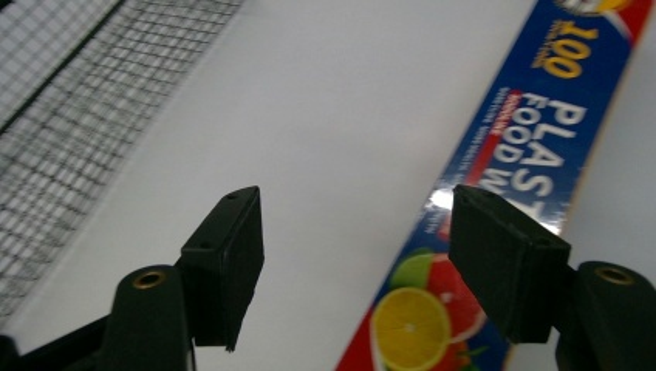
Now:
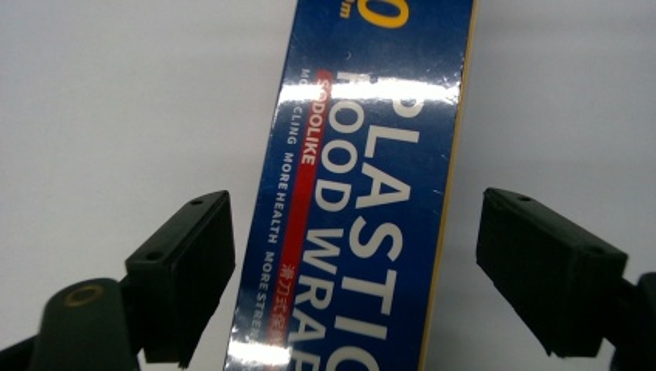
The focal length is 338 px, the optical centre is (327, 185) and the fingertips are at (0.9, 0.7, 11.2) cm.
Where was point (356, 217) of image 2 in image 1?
[522, 168]
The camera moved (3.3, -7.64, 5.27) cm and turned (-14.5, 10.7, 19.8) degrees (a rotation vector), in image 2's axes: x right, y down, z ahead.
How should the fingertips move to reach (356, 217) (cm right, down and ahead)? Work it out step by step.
Same point in image 1: (522, 168)
Lens distortion: small
With the camera's turn undone = (522, 168) rotated by (14.5, -10.7, -19.8) degrees = (425, 31)
Parallax in y = 31 - 217 = -186 px
Pixels from centre = 31 - 185 = -154 px
Depth = (focal length × move down - pixels from centre × move ahead) / parallax = (338 × (-7.64) - (-154) × 5.27) / (-186) = (-2582.32 - (-811.58)) / (-186) = -1770.74 / (-186) = 9.5 cm
Right of the camera = (x - centre x) × depth / focal length = (356 - 327) × 9.5 / 338 = 0.8 cm
Down from the camera = (y - centre y) × depth / focal length = (217 - 185) × 9.5 / 338 = 0.9 cm
Offset = (right, down, depth) - fingertips = (0.8, 0.9, 9.5) - (0.9, 0.7, 11.2) = (-0.1, 0.2, -1.7) cm
If I closed now, would that point be between the fingertips? yes
